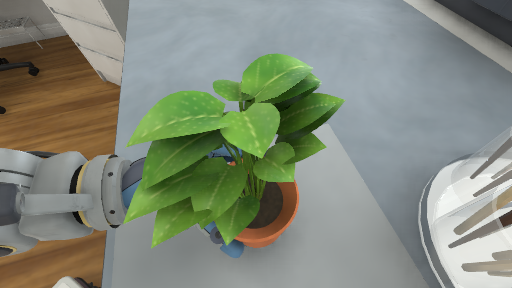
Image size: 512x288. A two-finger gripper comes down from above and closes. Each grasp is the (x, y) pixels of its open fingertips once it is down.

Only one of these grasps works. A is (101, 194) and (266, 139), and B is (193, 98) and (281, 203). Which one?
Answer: B

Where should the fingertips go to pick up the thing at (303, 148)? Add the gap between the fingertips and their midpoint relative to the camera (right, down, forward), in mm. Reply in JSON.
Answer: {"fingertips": [[216, 95], [315, 168]], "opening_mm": 79, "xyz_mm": [2, -10, 132]}

